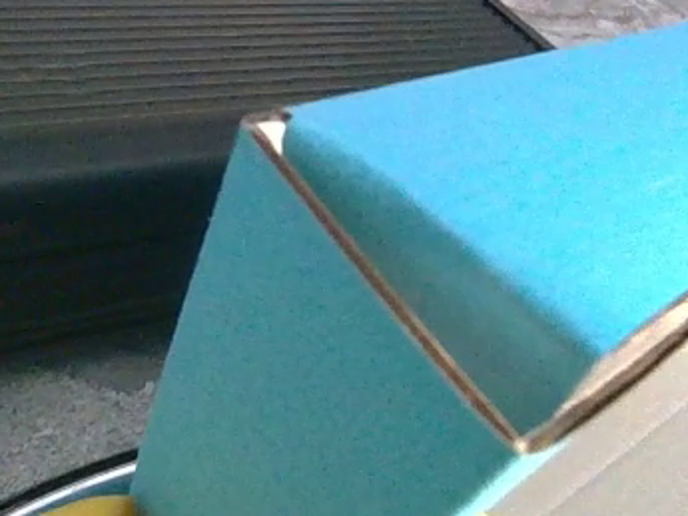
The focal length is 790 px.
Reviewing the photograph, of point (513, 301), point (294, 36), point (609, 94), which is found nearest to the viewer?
point (513, 301)

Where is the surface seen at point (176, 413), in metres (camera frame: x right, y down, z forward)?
(-0.017, 0.015, 0.076)

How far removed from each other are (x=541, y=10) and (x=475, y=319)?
430 millimetres

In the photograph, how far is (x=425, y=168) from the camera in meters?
0.057

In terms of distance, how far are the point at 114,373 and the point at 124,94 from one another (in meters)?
0.069

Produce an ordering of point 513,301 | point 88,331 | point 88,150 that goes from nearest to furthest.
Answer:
point 513,301, point 88,150, point 88,331

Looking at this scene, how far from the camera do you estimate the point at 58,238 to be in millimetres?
148

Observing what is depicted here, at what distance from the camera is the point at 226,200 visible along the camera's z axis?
2.47 inches

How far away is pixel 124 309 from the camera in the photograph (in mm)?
172

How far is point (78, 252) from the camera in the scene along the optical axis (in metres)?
0.153

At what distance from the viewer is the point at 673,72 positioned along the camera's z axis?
8.2cm

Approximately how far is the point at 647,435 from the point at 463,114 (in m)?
0.195

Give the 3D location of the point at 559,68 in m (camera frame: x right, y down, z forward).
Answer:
(0.020, -0.018, 0.076)

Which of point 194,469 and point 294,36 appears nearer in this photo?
point 194,469

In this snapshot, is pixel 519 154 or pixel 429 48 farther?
pixel 429 48

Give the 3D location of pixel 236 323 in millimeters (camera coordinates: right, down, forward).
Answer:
(-9, 6, 66)

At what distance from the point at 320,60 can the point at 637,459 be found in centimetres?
13.8

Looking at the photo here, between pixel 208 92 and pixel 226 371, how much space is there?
4.47 inches

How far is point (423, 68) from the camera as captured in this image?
0.209 m

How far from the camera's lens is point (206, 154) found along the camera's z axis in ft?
0.519

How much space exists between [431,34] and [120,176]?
0.368 feet

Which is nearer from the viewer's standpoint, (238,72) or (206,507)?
(206,507)

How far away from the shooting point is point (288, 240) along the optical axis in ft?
0.193
